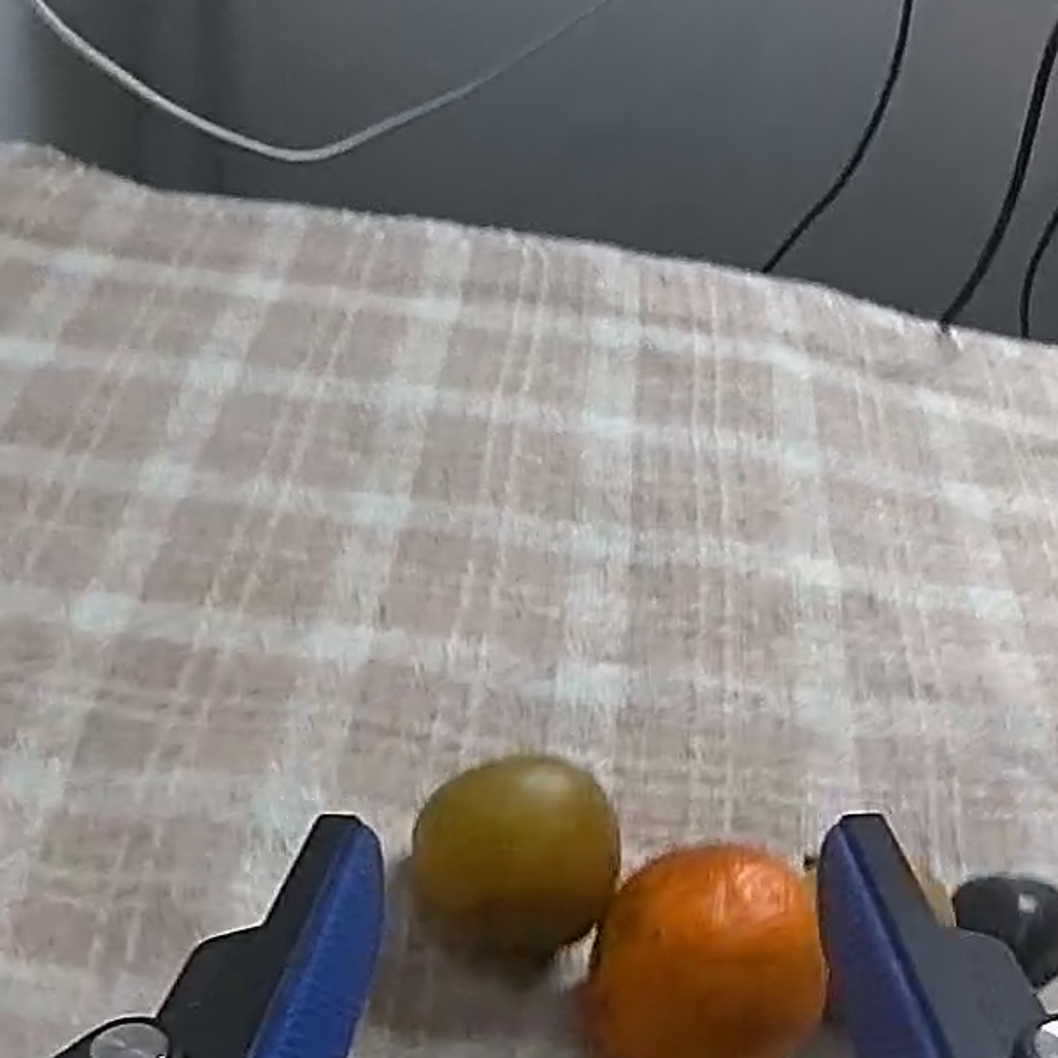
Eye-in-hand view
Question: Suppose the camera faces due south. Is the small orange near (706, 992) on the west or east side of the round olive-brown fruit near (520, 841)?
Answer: west

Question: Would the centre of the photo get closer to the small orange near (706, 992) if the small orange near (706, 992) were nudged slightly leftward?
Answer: yes

